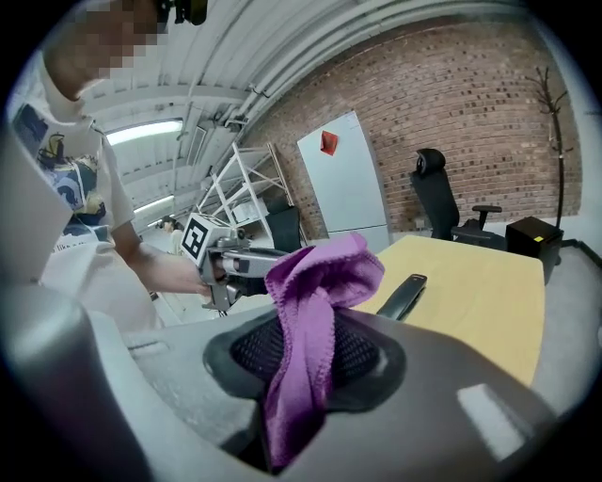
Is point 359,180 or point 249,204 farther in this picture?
point 249,204

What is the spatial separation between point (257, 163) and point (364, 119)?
1.692m

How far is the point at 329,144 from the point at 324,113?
82.4cm

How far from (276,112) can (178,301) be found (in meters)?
4.024

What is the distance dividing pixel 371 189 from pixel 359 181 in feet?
0.322

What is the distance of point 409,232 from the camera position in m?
1.353

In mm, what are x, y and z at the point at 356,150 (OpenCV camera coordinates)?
(341, -581, 838)

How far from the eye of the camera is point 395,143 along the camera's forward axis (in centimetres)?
107.4

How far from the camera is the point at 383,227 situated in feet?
3.174

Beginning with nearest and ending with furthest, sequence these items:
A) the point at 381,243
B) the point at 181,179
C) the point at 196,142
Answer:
the point at 381,243 < the point at 196,142 < the point at 181,179

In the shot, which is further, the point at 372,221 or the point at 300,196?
the point at 300,196

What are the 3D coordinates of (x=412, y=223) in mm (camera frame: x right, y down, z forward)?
(1142, -141, 1302)

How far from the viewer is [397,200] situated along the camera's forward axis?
4.281 ft

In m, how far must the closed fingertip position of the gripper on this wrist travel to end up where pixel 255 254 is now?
0.106

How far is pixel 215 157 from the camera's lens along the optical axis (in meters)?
2.490

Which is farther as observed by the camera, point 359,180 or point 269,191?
point 269,191

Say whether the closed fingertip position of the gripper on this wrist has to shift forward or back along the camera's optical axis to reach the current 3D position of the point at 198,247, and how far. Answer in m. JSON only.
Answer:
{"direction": "forward", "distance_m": 0.074}

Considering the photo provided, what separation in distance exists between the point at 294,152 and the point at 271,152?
14.68 inches

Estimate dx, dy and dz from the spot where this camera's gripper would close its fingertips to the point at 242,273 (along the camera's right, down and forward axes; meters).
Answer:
(-0.077, -0.004, 0.073)

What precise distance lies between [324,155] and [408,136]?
2.857ft

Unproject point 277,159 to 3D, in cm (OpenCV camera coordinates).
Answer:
(-40.4, -115.4, 195.3)

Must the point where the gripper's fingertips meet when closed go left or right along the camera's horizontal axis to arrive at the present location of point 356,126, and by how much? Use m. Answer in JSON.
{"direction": "right", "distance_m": 0.339}

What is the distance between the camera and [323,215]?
121.9 cm

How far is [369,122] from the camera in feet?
3.652

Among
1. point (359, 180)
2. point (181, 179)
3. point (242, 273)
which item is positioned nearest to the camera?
point (242, 273)

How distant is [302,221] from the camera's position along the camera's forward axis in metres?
2.188

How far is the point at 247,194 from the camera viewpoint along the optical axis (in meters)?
2.110
